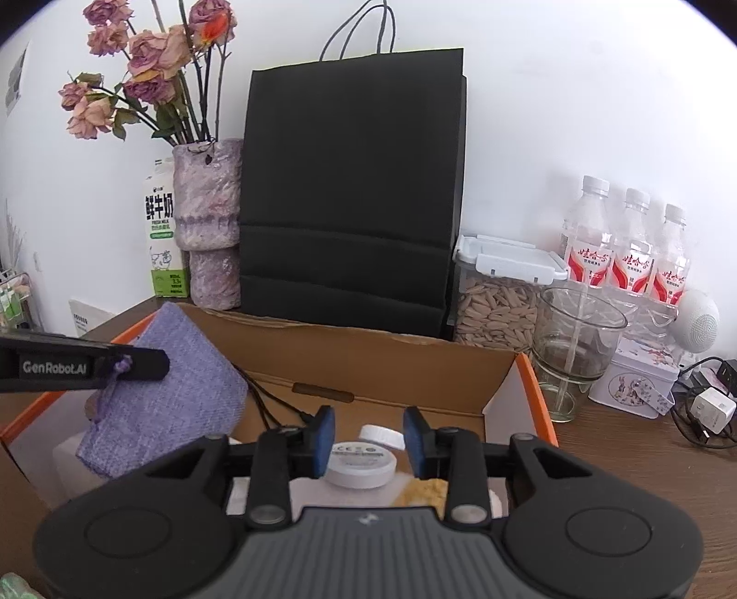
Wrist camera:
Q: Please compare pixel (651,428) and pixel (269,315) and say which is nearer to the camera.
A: pixel (651,428)
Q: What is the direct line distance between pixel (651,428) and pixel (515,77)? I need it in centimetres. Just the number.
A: 43.8
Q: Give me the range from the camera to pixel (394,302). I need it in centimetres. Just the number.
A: 36.4
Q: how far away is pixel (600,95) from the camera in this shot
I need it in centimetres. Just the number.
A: 27.3
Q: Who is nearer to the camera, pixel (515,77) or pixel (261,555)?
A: pixel (261,555)
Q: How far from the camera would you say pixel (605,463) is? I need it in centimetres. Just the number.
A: 23.4
